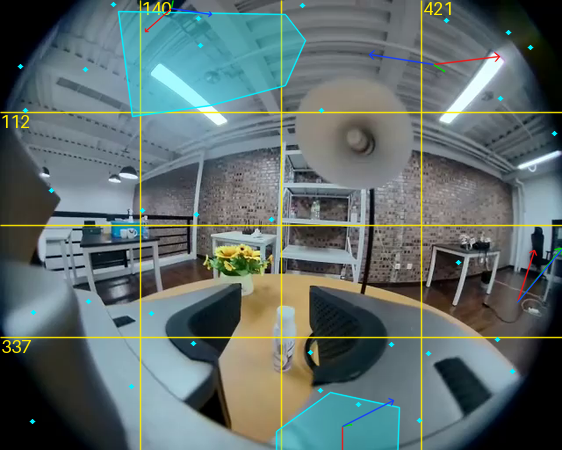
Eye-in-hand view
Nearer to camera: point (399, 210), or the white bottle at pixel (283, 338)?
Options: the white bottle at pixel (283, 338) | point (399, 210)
the white bottle at pixel (283, 338)

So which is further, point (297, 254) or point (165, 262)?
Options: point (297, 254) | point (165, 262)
point (165, 262)

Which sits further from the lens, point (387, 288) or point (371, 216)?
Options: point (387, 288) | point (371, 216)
point (387, 288)

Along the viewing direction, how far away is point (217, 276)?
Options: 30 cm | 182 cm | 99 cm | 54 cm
182 cm

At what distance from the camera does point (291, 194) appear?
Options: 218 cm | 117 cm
218 cm

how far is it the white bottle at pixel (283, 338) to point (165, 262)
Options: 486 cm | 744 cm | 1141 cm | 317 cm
317 cm

